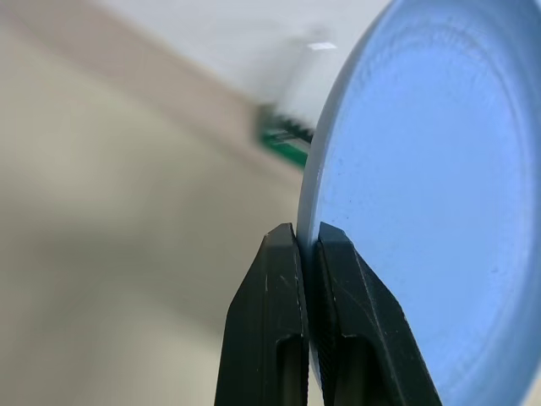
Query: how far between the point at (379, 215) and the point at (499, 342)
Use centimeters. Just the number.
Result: 12.8
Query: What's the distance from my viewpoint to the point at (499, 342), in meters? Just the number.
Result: 0.183
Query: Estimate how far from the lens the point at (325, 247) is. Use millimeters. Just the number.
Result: 78
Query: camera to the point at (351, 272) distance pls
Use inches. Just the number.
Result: 2.8
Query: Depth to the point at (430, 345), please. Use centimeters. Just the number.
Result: 14.9
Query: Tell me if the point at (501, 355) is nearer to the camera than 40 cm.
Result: Yes.
